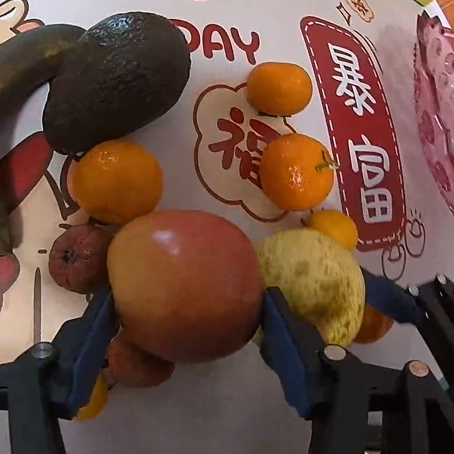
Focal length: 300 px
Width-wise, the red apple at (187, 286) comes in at 5.6 centimetres.
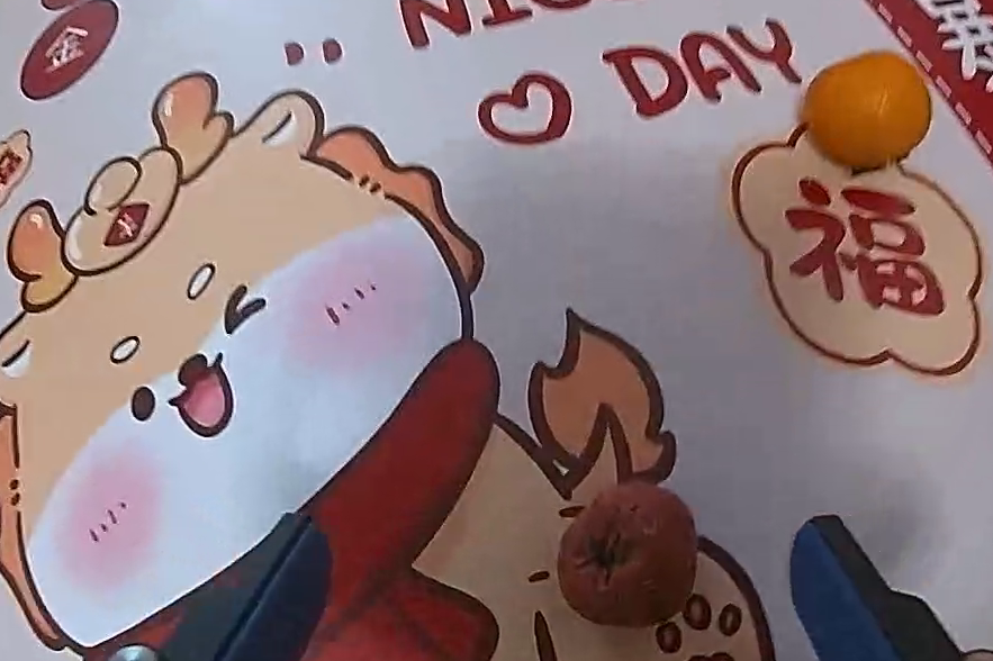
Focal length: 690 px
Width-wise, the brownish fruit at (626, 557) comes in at 3.0 centimetres.
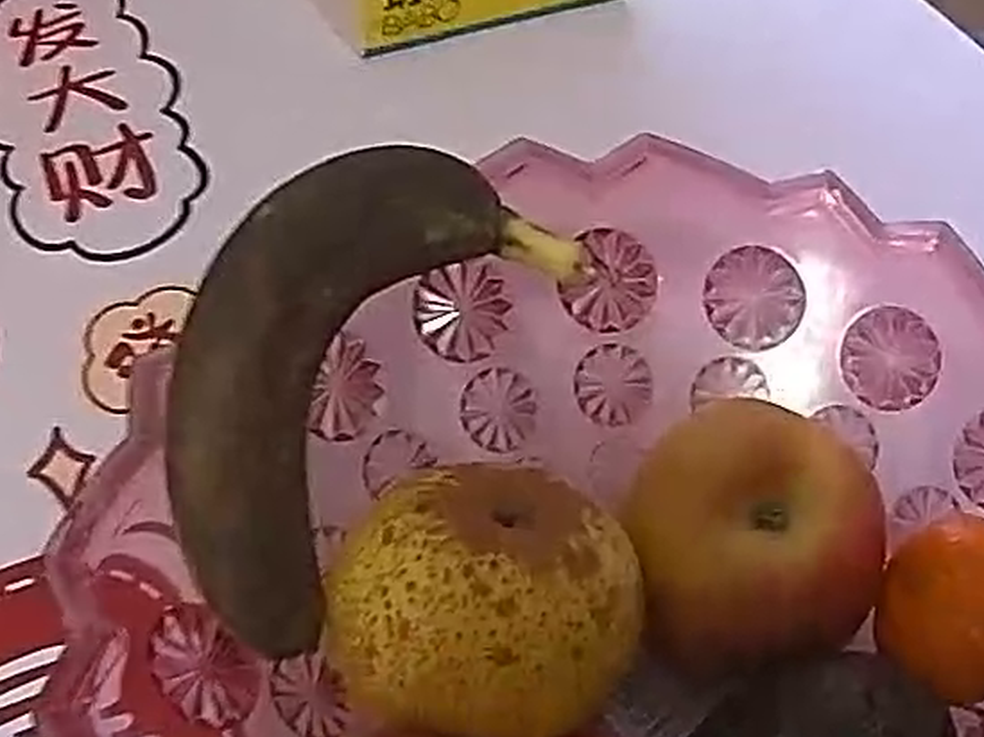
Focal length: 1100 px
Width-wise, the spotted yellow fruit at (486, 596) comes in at 6.7 centimetres.
